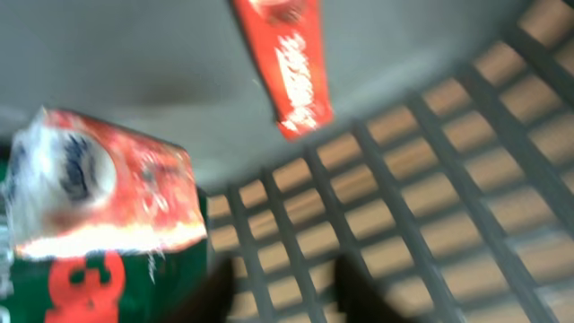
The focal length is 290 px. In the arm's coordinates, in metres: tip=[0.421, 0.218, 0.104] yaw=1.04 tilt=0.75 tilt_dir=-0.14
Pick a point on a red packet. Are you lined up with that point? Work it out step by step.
Red packet: pixel (280, 21)
Going straight down, the gripper lands at: (224, 75)
Gap right in the picture ≈ 0.024 m
Gap up in the picture ≈ 0.028 m
Picture right, in the arm's axes = (cos(yaw), sin(yaw)) = (cos(1.04), sin(1.04)) = (0.506, 0.862)
Picture up, in the arm's axes = (-sin(yaw), cos(yaw)) = (-0.862, 0.506)
Move = gap right × picture right + gap up × picture up = 0.024 × (0.506, 0.862) + 0.028 × (-0.862, 0.506) = (-0.012, 0.035) m
New position = tip + move = (0.421, 0.218) + (-0.012, 0.035) = (0.409, 0.253) m
Length of the move = √((-0.012)² + 0.035²) = 0.037 m
Lined up (within 0.02 m)? 0.037 ≥ 0.02, so no
